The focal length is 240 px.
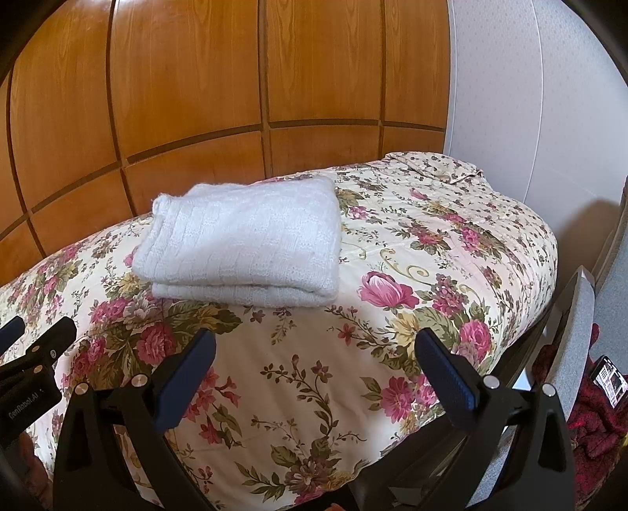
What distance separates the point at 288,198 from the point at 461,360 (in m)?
0.261

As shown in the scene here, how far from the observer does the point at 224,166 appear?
559mm

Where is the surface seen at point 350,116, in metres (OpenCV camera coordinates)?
(0.105, -0.436, 0.623)

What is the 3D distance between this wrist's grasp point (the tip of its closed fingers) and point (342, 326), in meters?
0.102

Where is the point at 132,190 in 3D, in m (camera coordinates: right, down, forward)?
(-0.465, -0.182, 0.465)

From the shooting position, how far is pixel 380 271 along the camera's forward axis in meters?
0.290

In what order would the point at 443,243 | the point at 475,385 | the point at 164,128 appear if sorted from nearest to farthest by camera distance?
the point at 475,385, the point at 443,243, the point at 164,128

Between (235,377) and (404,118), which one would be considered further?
(404,118)

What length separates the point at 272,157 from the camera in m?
0.604

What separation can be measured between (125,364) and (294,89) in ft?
2.187

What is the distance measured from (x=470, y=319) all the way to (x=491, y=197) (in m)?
0.524

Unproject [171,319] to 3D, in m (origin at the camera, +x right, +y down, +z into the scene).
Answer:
(-0.158, 0.064, 0.227)

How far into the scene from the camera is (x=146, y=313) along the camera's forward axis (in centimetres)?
22.7

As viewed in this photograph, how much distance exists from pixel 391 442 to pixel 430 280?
0.193m

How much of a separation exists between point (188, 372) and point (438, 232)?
0.407m

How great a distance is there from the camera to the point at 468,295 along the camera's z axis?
0.848 feet

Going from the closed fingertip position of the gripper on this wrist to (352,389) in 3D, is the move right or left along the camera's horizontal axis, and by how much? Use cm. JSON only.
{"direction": "right", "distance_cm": 3.0}

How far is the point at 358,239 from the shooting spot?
35.2cm

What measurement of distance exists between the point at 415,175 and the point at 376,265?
1.464 ft

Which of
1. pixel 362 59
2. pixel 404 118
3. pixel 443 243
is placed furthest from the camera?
pixel 404 118

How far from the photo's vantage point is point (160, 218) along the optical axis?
0.251 meters

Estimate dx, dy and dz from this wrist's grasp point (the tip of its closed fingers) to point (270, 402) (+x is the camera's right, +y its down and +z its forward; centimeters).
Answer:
(-3.7, 7.6, 3.8)

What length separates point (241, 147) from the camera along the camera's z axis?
551 mm

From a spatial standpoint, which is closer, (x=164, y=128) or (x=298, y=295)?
(x=298, y=295)

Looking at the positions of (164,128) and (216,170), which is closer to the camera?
(164,128)

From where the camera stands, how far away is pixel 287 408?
0.165 metres

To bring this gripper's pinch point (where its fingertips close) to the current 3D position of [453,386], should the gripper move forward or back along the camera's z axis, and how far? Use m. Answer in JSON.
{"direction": "back", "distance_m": 0.062}
